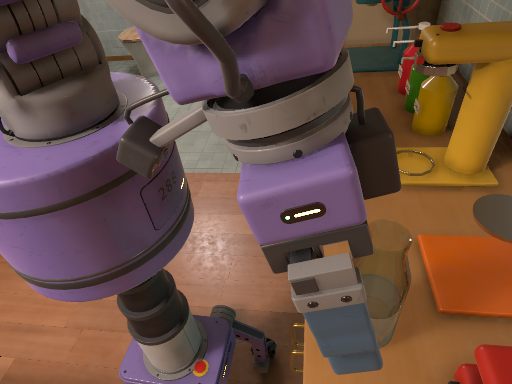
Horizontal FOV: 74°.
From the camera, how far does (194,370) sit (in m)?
0.99

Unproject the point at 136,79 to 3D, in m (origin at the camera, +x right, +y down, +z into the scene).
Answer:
(-0.213, -0.200, 0.610)

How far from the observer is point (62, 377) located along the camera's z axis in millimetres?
1406

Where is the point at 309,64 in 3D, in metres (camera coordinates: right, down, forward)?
(0.018, -0.044, 0.117)

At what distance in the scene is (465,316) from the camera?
0.56 metres

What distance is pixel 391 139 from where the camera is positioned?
155 millimetres

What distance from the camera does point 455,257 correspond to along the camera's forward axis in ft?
2.09

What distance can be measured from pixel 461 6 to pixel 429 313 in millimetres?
1200

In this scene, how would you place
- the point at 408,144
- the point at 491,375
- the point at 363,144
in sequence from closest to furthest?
the point at 363,144, the point at 491,375, the point at 408,144

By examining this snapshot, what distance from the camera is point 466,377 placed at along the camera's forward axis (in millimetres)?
454

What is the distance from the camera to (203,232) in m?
1.95

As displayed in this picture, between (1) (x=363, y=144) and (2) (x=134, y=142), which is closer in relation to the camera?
(1) (x=363, y=144)

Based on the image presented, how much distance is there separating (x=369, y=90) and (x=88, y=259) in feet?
3.47

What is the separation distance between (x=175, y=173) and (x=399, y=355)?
0.46 meters

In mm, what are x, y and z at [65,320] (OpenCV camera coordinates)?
(-893, 603, 1605)

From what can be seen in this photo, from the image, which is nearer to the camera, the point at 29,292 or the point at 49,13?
the point at 49,13

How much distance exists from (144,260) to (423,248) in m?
0.52

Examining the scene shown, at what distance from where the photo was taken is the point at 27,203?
0.43 metres

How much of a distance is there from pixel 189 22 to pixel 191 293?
1.67 meters

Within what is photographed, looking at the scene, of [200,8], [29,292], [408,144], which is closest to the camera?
[200,8]

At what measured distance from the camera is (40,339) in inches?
60.78

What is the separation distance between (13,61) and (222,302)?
137.2cm
